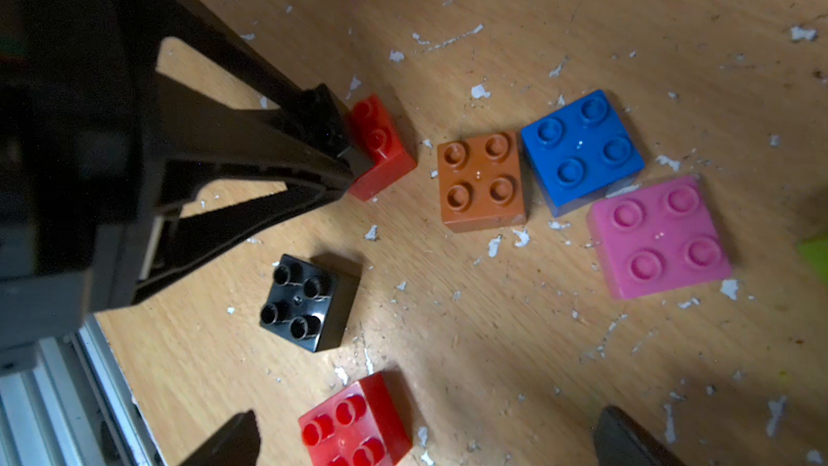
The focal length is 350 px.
The pink brick at [652, 226], left or right of the fingertips, and how much? (in cm) Answer in JSON. Positive means right. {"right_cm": 7.5}
Along the approach direction, how far is the orange brick at [480, 162] past the fingertips? (in cm) Answer in JSON. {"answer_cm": 7.0}
fingers to the blue brick at [582, 154] how far
(in cm) Answer in JSON. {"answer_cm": 9.9}
Please say if the orange brick at [480, 162] is on the left or right of the tool. Answer in JSON. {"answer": "right"}
From the fingertips, how far forward (along the gripper axis) is the pink brick at [652, 226]? (in cm) Answer in JSON. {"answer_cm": 4.1}
